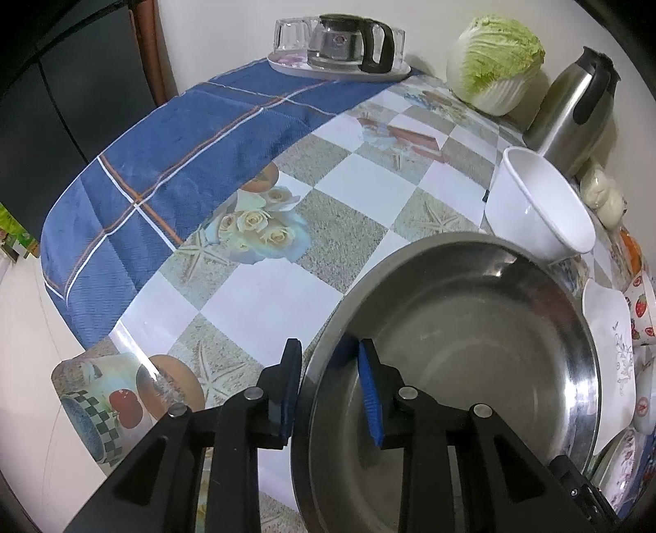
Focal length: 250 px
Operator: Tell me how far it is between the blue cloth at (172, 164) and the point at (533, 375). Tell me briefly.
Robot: Roughly 36.6 centimetres in a straight line.
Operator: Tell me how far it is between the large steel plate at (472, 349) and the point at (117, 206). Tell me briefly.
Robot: Roughly 32.0 centimetres in a straight line.
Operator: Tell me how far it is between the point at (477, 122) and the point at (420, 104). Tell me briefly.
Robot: Roughly 10.4 centimetres in a straight line.
